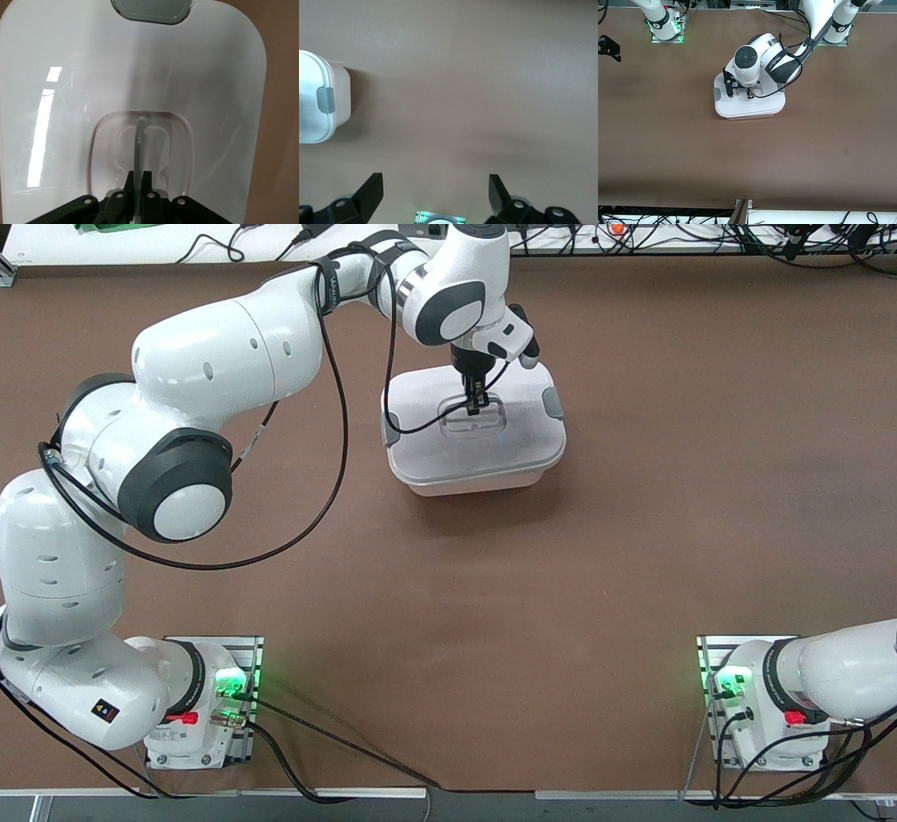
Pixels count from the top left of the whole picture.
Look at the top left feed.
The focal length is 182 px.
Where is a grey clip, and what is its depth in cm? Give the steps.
Pixel: (150, 10)
Opposite edges: (117, 12), (189, 12)
Apparent size = 189 − 117 = 72 px
True size ≈ 7.0 cm
Depth = focal length × true size ÷ apparent size = 182 × 7.0 ÷ 72 = 17.7 cm
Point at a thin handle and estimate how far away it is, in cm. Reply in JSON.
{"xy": [139, 145], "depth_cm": 17.3}
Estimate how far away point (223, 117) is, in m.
0.203
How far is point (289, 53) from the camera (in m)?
0.336
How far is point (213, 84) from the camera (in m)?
0.195
